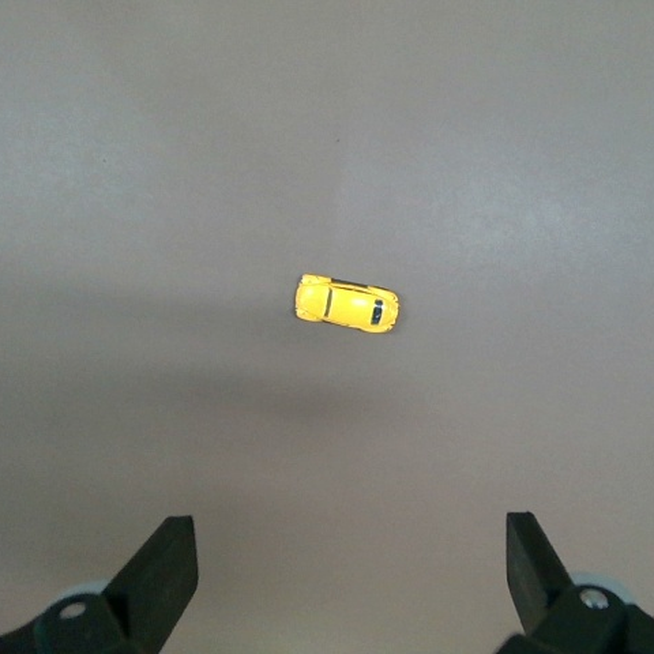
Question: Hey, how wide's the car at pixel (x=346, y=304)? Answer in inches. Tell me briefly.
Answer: I'd put it at 1.7 inches.

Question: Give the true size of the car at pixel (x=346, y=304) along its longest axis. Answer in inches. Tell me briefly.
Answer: Best guess, 4.1 inches.

